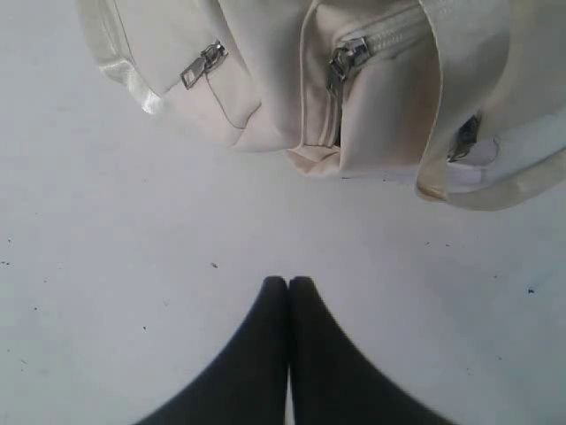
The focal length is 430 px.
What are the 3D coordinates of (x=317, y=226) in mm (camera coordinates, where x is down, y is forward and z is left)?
(23, 300, -25)

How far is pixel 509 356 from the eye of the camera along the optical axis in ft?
0.892

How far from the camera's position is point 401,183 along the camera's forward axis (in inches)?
11.88

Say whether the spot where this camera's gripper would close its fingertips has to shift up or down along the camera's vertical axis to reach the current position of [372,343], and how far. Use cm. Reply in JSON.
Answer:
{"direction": "down", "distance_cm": 6.4}

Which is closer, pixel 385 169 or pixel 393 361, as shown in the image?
pixel 385 169

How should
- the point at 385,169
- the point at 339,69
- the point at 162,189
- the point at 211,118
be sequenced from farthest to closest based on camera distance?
1. the point at 162,189
2. the point at 211,118
3. the point at 385,169
4. the point at 339,69

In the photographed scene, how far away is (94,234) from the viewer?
312 mm

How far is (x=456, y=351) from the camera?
10.83 inches

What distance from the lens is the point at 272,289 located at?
10.6 cm

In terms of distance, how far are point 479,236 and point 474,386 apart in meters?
0.092

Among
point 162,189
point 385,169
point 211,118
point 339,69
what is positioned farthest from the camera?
point 162,189

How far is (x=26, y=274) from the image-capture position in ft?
1.015

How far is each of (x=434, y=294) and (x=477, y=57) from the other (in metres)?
0.167

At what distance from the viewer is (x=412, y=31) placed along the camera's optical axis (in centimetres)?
15.5

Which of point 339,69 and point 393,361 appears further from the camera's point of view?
point 393,361

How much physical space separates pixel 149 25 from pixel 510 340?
0.300 metres

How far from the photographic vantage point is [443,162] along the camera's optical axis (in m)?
0.234

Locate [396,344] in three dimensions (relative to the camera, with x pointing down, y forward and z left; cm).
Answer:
(9.7, 27.9, -7.3)

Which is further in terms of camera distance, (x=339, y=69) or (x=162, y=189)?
(x=162, y=189)

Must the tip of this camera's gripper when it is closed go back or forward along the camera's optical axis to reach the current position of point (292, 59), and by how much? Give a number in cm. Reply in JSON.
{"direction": "forward", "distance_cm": 5.8}

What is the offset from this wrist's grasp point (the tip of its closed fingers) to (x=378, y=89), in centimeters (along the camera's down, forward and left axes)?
(-7.1, 4.8, -3.6)

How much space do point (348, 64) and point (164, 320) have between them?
0.215 m

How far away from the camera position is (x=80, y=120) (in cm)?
33.2

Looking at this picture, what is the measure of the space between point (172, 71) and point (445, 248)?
8.24 inches

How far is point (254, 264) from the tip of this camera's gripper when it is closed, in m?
0.180

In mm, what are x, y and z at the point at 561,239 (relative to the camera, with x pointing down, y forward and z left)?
(30, 284, -180)

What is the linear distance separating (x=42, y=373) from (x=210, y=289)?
12.5 cm
